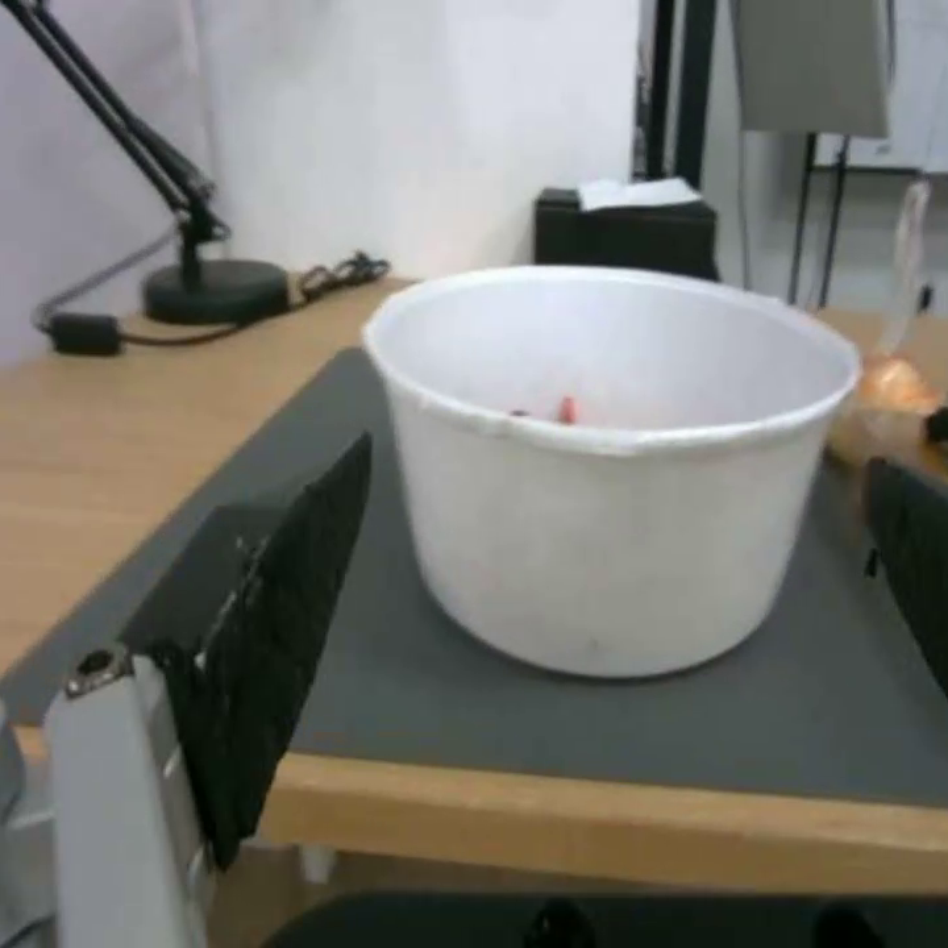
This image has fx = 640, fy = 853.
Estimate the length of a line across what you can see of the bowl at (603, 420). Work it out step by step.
True span ≈ 21.9 cm
Edge pixels: (575, 675), (620, 269)
Span in pixels = √((620 − 575)² + (675 − 269)²) = 408 px
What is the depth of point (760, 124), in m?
1.881
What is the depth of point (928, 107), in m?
2.515
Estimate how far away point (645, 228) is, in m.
0.658
